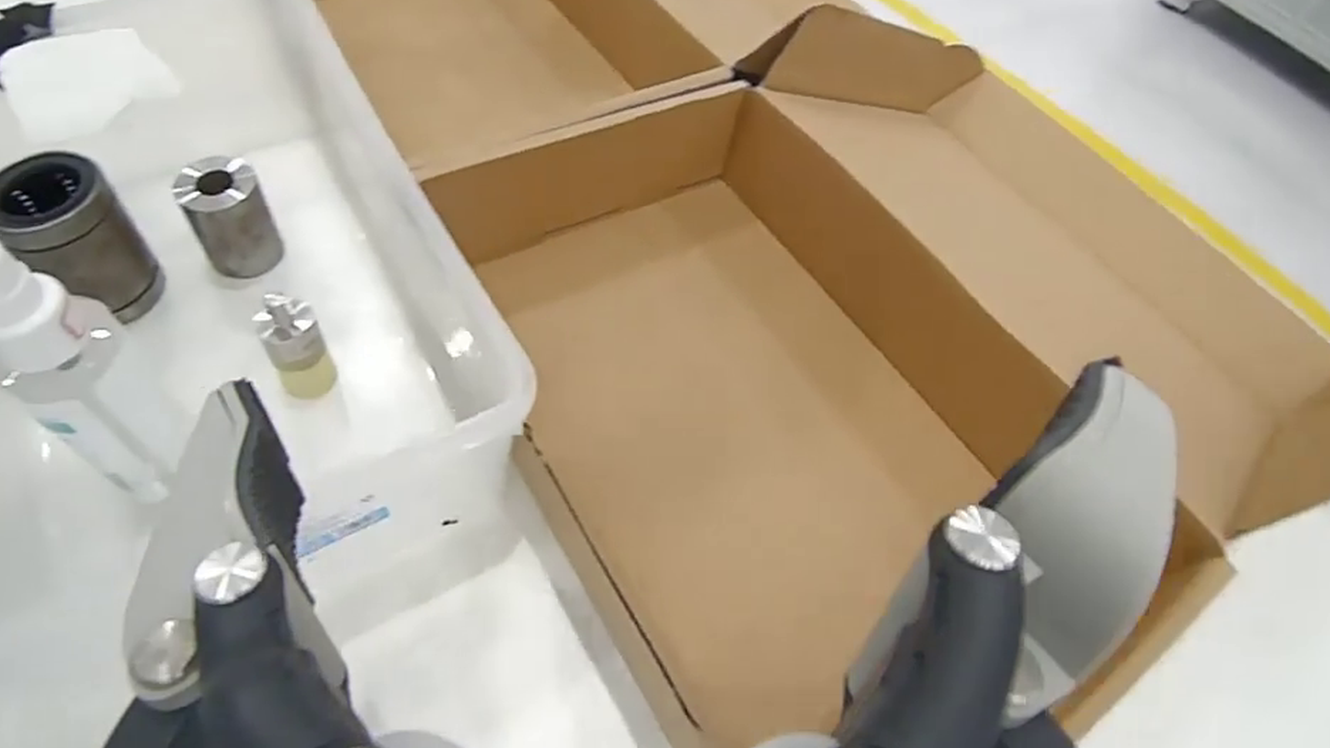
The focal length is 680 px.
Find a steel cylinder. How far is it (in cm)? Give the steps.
Position in the image: (225, 215)
Edges: (202, 161), (259, 276)
Size in the image = √((259 − 202)² + (276 − 161)²) = 128 px
Actual size ≈ 6.2 cm
Depth = focal length × actual size ÷ size in the image = 680 × 6.2 ÷ 128 = 32.9 cm
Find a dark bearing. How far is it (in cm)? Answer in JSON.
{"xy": [71, 225], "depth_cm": 28.7}
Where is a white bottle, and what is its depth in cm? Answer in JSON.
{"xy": [49, 357], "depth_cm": 21.2}
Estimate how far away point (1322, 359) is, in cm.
38.5
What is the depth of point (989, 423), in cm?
33.2
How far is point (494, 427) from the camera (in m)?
0.225
